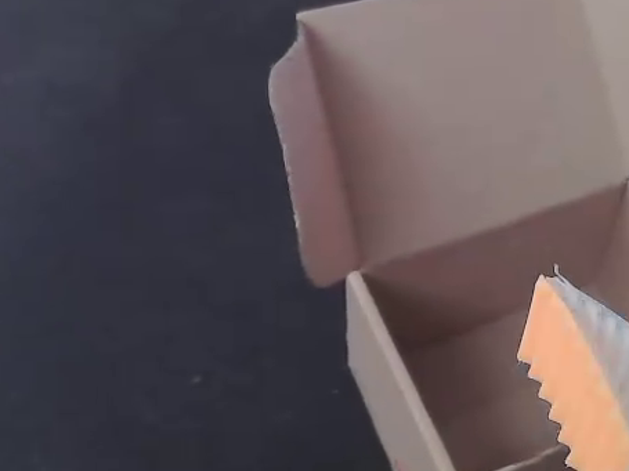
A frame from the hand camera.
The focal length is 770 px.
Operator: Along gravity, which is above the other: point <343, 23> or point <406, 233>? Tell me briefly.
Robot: Point <343, 23> is higher.
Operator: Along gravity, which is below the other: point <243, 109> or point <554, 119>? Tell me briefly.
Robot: Point <243, 109> is lower.
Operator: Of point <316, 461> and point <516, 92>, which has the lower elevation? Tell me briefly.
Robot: It's point <316, 461>.
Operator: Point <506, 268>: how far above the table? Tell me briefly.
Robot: It's 56 millimetres up.
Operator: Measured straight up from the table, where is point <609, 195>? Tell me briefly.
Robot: It's 92 millimetres up.
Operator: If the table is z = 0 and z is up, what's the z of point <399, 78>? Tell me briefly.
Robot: Its height is 150 millimetres.
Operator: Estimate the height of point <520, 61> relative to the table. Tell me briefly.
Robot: It's 147 millimetres up.
